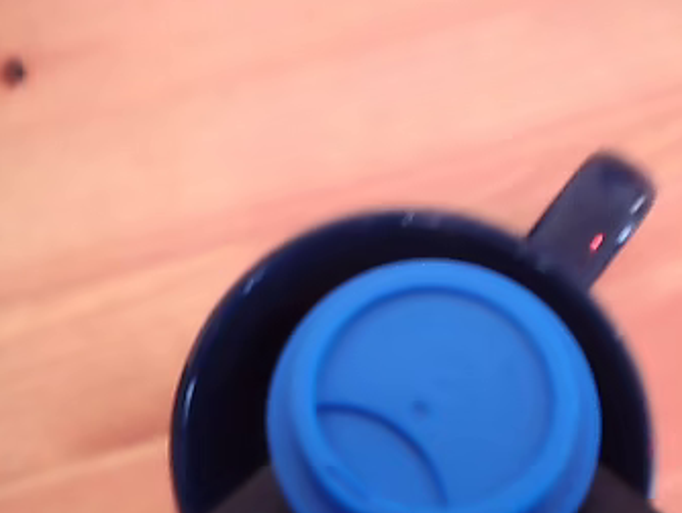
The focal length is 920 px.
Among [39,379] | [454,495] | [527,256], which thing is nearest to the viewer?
[454,495]

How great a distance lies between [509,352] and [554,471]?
0.043 ft

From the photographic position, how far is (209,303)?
25.7 centimetres

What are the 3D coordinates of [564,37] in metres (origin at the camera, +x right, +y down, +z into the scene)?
(0.066, -0.065, 0.268)

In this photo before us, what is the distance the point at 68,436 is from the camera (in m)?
0.252

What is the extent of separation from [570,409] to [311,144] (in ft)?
0.598

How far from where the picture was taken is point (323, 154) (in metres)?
0.265

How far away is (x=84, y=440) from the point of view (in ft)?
0.826

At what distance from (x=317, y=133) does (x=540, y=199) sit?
0.218 feet

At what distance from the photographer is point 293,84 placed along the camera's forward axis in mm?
269

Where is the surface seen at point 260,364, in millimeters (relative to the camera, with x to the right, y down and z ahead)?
(-15, 20, 173)

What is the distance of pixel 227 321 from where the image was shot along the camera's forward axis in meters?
0.162

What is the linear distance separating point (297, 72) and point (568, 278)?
13.7 centimetres

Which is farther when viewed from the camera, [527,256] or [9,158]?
[9,158]

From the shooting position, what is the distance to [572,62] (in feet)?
0.874

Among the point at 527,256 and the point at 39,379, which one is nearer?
the point at 527,256

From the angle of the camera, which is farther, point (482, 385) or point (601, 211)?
point (601, 211)

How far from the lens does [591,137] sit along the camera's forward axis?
26.2 cm

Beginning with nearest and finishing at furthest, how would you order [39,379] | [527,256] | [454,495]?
[454,495] < [527,256] < [39,379]

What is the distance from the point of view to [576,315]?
6.22 inches

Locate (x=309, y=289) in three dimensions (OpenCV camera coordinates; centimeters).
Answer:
(-0.6, 0.6, 17.2)

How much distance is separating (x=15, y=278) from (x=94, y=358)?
0.032 m
